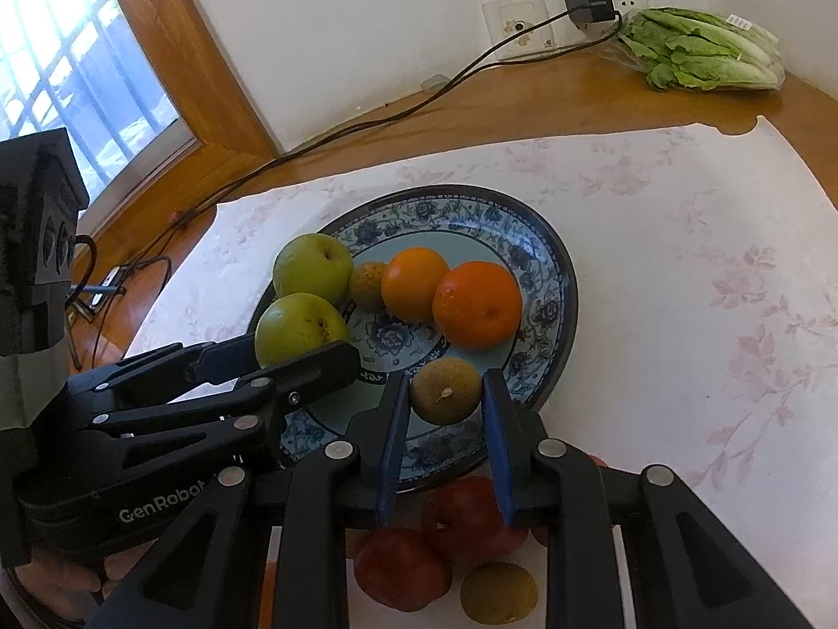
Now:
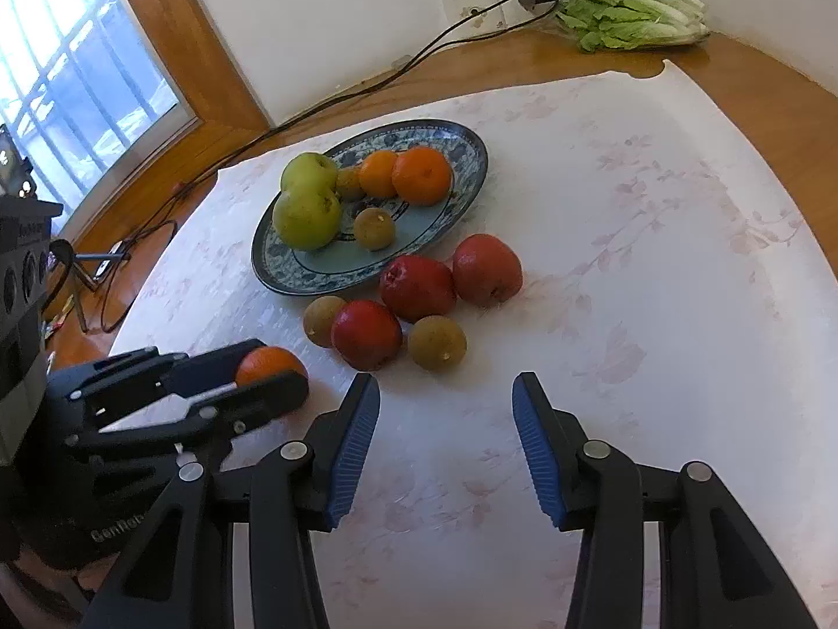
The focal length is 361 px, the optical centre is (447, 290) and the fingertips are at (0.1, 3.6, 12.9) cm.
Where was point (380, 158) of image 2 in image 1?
[416, 264]
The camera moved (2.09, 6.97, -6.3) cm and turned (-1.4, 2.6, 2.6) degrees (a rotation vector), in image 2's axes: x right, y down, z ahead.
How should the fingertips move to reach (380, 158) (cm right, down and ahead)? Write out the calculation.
In image 1: (416, 264)
Lens distortion: too large to triangulate
Depth by eye ≈ 21.5 cm
Right of the camera ≈ -4.2 cm
Down from the camera ≈ -8.4 cm
From the fingertips = (right, down, depth) - fingertips = (-4.2, -8.4, 21.5) - (0.1, 3.6, 12.9) = (-4.3, -12.0, 8.6) cm
Between the fingers? no
